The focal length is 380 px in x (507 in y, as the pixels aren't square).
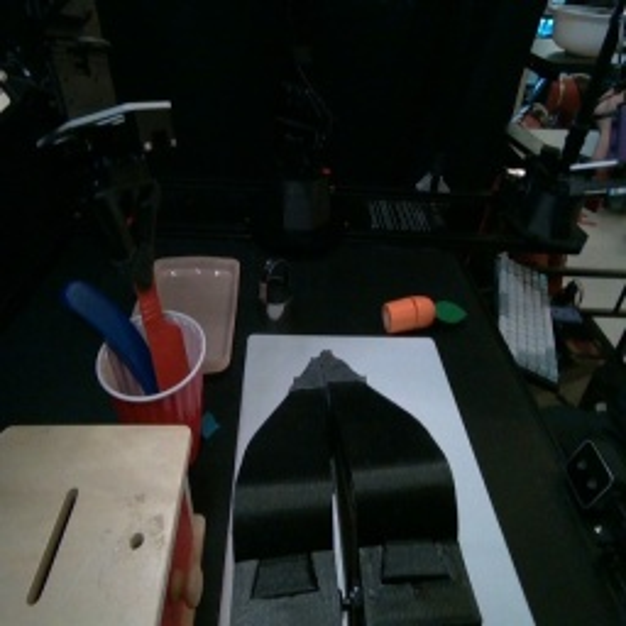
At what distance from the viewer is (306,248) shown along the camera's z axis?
0.751m
